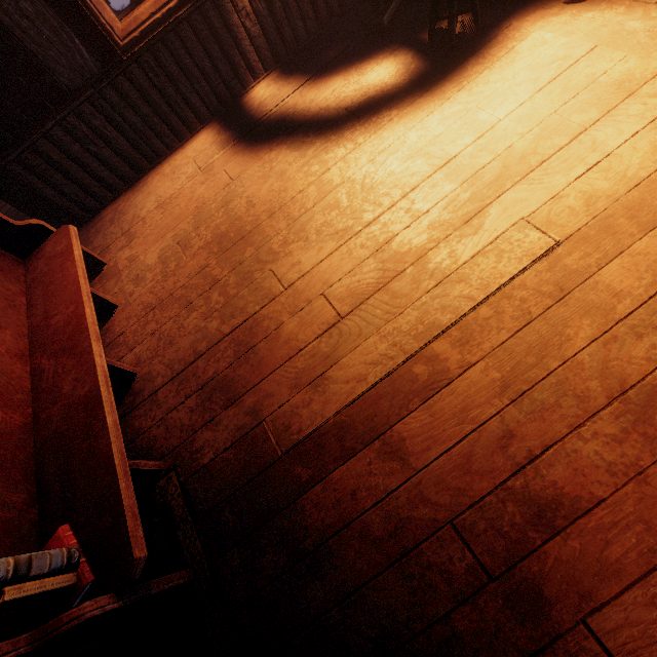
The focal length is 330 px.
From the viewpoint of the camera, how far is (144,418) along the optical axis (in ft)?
7.80

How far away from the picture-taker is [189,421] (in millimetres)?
2230

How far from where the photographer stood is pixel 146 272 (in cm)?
305

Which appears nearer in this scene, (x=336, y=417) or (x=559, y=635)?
(x=559, y=635)

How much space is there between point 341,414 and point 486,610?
103 cm

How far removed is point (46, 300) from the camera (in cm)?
248

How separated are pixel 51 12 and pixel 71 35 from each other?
16 cm

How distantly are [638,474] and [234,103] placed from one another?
4617 millimetres

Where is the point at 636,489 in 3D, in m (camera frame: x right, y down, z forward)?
(1.26, 0.66, 1.35)

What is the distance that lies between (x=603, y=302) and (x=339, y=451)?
1562 millimetres

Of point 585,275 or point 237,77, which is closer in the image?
point 585,275

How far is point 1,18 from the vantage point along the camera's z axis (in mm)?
2566

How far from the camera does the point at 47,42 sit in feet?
9.08

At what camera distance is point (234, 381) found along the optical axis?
2.23 meters

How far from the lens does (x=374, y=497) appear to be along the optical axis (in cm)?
166

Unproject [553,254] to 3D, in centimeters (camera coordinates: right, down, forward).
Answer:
(126, -42, 184)

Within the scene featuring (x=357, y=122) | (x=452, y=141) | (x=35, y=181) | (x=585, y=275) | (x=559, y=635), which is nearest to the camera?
(x=559, y=635)

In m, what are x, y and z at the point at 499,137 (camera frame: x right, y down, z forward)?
(1.19, -1.33, 2.29)

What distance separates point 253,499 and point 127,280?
7.83ft

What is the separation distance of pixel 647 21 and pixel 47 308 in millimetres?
4689

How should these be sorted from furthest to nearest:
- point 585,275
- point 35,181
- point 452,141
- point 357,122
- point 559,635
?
1. point 35,181
2. point 357,122
3. point 452,141
4. point 585,275
5. point 559,635

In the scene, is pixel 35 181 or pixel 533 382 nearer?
pixel 533 382

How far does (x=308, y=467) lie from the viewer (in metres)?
1.83
